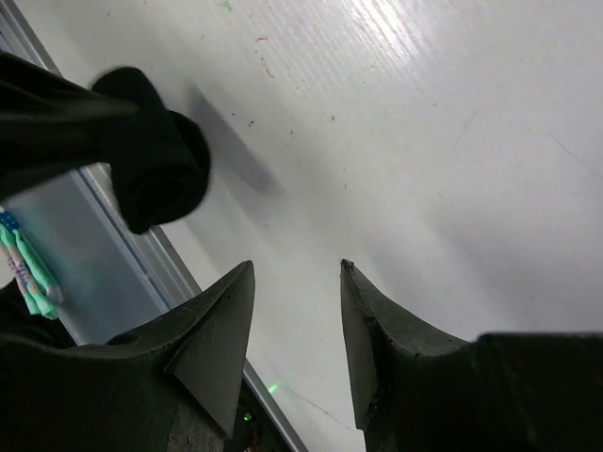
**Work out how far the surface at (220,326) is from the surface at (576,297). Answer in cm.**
16.3 centimeters

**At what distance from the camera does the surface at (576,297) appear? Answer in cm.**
16.8 centimeters

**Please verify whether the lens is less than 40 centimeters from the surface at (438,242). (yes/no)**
Yes

